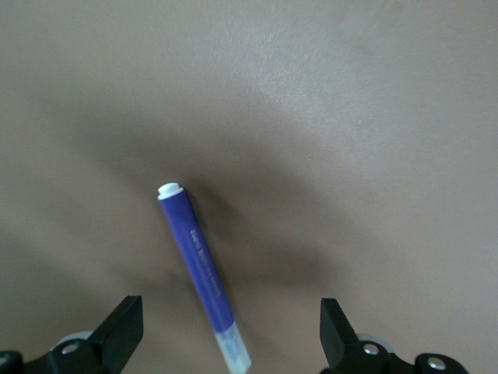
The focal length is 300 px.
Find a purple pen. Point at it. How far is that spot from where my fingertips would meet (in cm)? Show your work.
Where the fingertips would meet: pixel (232, 304), depth ≈ 16.4 cm
Purple pen: pixel (173, 200), depth ≈ 17.4 cm
Forward = object depth - fingertip depth = 17.4 - 16.4 = 1.0 cm
Right of the fingertips ≈ -3.4 cm
Down from the fingertips ≈ -5.6 cm
Total distance = sqrt(forward^2 + right^2 + down^2) = sqrt(1.0^2 + (-3.4)^2 + (-5.6)^2) = 6.6 cm
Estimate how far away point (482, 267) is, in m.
0.18
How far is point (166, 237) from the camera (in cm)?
18.7
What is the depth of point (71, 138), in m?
0.17
